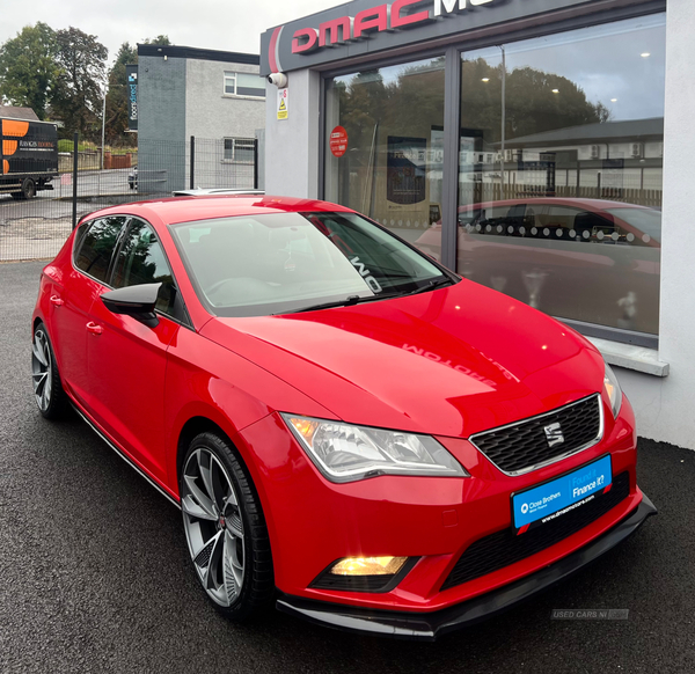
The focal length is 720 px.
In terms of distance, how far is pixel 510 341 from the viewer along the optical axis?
2.95m

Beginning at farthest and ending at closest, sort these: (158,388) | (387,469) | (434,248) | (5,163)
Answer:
(5,163)
(434,248)
(158,388)
(387,469)

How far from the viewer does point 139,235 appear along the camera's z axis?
3.86 metres

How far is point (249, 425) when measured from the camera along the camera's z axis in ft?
8.23

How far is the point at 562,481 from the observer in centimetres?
247

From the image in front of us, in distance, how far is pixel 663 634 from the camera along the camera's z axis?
105 inches

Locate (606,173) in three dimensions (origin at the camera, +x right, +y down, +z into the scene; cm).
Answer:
(205, -130, 569)

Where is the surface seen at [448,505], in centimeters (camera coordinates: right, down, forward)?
(32, 53, 224)

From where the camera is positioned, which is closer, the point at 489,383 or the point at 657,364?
the point at 489,383

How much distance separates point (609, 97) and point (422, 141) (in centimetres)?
219

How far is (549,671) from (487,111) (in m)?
5.34

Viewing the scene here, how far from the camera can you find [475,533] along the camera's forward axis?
7.46ft

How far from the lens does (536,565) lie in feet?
7.98

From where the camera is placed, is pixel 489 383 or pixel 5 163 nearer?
pixel 489 383

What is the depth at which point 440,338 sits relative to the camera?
2924 mm

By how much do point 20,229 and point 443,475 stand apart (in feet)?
68.2

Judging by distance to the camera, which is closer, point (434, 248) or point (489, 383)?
point (489, 383)

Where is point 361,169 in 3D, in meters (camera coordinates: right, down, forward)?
(0.17, -1.98, 8.48)

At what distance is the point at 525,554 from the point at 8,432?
12.6ft

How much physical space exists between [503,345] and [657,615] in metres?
1.19

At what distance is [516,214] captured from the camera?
6.53 m

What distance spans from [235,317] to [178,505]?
859 millimetres

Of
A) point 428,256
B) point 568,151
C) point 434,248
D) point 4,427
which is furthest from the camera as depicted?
point 434,248
